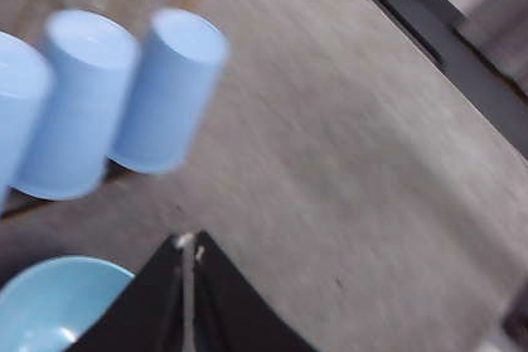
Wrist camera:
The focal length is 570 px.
[request] In the frame, is the teal bowl at 51,303 right or left of the jaws?
[reply] left
[request] Which vertical direction in image space decreases the gripper's distance from the teal bowl at 51,303?
[reply] down
